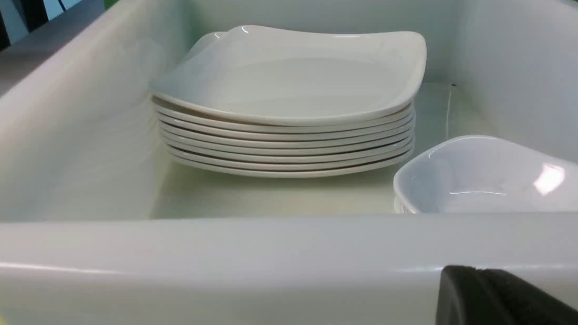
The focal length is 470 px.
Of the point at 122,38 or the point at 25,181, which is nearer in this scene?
the point at 25,181

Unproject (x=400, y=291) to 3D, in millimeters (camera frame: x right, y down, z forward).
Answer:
(32, 37, 135)

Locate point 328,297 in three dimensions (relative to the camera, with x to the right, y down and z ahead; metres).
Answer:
(0.011, 0.039, 0.137)

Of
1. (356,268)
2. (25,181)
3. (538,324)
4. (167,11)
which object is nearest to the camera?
(538,324)

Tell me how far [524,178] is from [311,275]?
233 millimetres

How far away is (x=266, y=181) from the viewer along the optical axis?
43.3 cm

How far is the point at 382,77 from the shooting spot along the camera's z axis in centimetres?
45.8

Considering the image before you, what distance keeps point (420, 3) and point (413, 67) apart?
6.49 inches

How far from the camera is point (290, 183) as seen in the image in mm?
431

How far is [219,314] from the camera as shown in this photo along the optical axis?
14.3cm

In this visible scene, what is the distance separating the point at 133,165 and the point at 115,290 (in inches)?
9.81

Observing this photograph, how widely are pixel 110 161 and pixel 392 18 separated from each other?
15.53 inches

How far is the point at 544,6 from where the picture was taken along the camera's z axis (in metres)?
0.424

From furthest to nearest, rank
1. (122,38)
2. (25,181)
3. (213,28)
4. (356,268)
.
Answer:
(213,28) > (122,38) > (25,181) > (356,268)

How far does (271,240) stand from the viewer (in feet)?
0.488

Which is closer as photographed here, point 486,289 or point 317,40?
point 486,289

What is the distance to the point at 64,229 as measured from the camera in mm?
157

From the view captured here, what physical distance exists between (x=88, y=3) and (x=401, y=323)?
46.00 inches

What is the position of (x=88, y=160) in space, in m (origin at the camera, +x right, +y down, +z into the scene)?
(-0.128, -0.001, 0.309)

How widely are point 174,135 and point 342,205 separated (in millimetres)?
154

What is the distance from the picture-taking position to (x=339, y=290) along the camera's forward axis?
0.445ft

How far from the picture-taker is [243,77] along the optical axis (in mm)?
467

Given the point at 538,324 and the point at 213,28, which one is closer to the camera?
the point at 538,324
